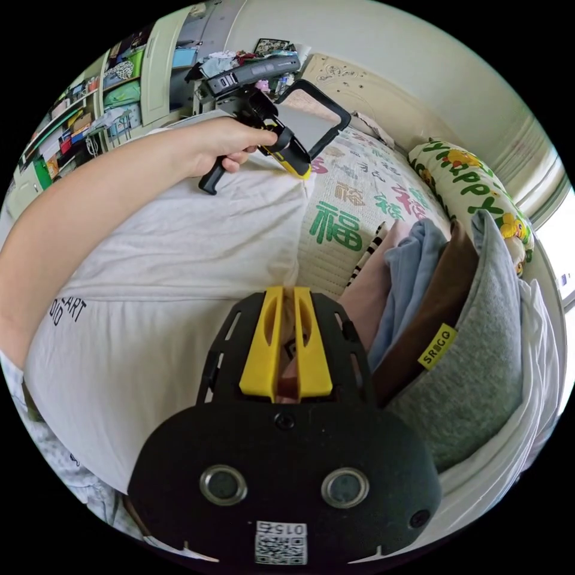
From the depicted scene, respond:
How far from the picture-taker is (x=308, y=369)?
6.6 centimetres

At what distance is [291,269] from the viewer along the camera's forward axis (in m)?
0.189

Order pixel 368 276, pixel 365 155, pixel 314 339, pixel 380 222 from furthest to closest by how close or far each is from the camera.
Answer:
pixel 365 155 > pixel 380 222 > pixel 368 276 > pixel 314 339

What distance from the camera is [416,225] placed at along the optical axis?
0.539 ft

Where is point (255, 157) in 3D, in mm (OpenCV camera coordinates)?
(-65, -261, 266)

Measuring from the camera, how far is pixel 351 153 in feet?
1.603

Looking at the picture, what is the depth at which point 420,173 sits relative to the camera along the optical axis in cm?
77.8

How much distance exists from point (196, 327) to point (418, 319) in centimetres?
17.8

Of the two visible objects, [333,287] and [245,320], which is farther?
[333,287]

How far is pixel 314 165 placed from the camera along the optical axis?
342 millimetres

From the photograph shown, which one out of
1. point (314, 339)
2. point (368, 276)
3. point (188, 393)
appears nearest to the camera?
point (314, 339)

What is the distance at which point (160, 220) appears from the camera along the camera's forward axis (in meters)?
0.162

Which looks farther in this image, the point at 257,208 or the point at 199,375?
the point at 257,208

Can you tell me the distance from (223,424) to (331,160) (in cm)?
55.9

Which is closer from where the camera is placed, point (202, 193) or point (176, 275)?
point (176, 275)

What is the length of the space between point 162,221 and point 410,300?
0.282 meters

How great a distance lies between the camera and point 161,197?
173 mm

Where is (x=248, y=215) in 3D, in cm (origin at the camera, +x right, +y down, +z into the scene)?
(-5.1, -9.7, 20.2)

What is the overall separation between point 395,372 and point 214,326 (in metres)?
0.148

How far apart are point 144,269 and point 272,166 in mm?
272

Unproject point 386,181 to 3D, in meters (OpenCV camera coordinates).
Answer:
(0.333, -0.370, 0.446)

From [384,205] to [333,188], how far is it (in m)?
0.146

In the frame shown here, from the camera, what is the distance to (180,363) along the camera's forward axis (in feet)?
0.408
